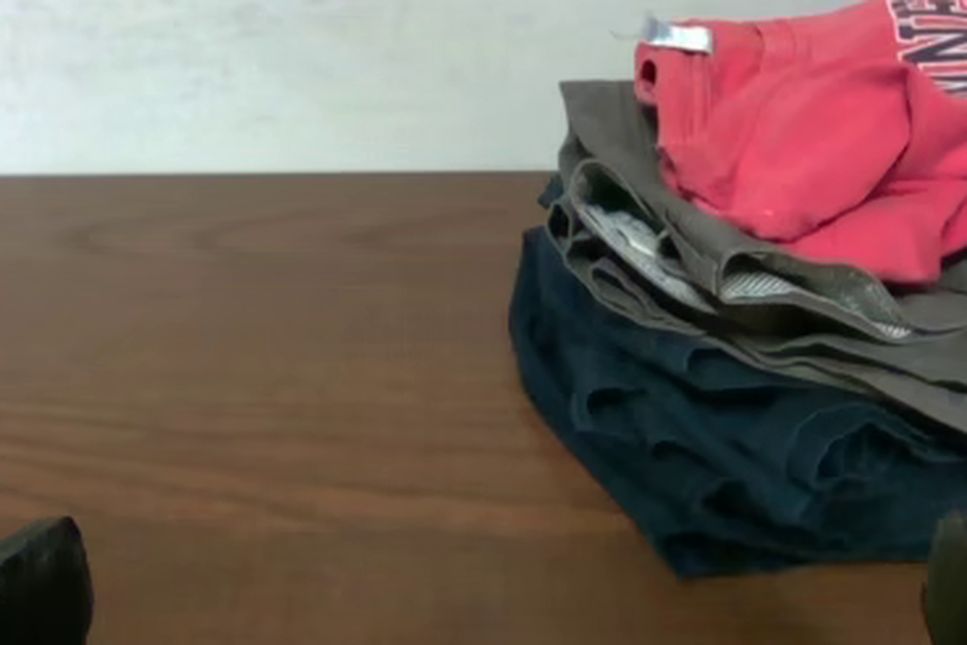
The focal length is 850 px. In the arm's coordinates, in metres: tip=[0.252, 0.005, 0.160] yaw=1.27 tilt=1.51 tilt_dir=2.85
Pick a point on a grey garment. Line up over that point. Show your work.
Grey garment: at (698, 255)
Where the gripper would land: below the image
Offset right in the image: about 0.065 m
Offset up in the image: about 0.209 m
Image right, in the arm's axes = (cos(yaw), sin(yaw)) = (cos(1.27), sin(1.27)) = (0.296, 0.955)
Image up, in the arm's axes = (-sin(yaw), cos(yaw)) = (-0.955, 0.296)
Move = offset right * image right + offset up * image up = 0.065 * (0.296, 0.955) + 0.209 * (-0.955, 0.296) = (-0.180, 0.124) m
New position = tip + move = (0.252, 0.005) + (-0.180, 0.124) = (0.072, 0.129) m
Distance to move = sqrt((-0.180)^2 + 0.124^2) = 0.219 m
Lined up to begin with (within 0.02 m)? 0.219 >= 0.02, so no
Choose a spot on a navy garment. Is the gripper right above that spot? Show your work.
Navy garment: at (766, 470)
Where the gripper would land: below the image
Offset right in the image: about 0.083 m
Offset up in the image: about 0.166 m
Image right, in the arm's axes = (cos(yaw), sin(yaw)) = (cos(1.27), sin(1.27)) = (0.296, 0.955)
Image up, in the arm's axes = (-sin(yaw), cos(yaw)) = (-0.955, 0.296)
Move = offset right * image right + offset up * image up = 0.083 * (0.296, 0.955) + 0.166 * (-0.955, 0.296) = (-0.134, 0.128) m
New position = tip + move = (0.252, 0.005) + (-0.134, 0.128) = (0.118, 0.133) m
Distance to move = sqrt((-0.134)^2 + 0.128^2) = 0.185 m
Lined up (within 0.02 m)? 0.185 >= 0.02, so no
